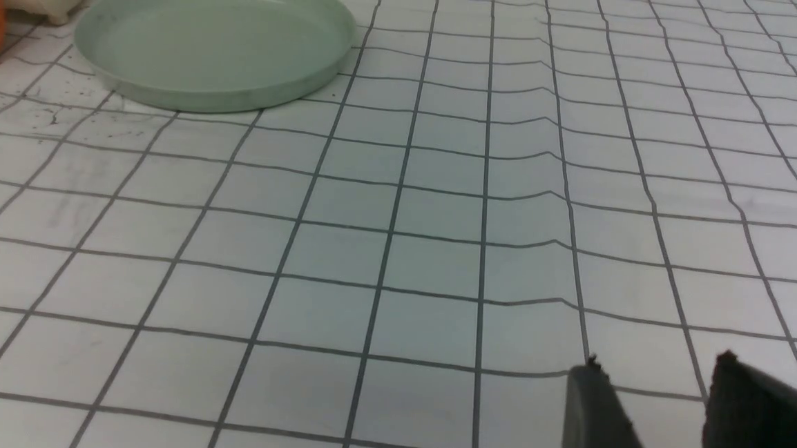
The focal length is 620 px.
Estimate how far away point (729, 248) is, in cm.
32.5
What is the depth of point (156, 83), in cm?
40.3
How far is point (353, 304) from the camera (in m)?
0.28
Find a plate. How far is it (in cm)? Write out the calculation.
Pixel: (196, 56)
Opposite edges: (82, 56), (344, 56)
Size in the image = 344 - 82 = 262 px
Real size ~ 16.8 cm
Distance from the camera = focal length * real size / size in the image = 620 * 16.8 / 262 = 39.8 cm
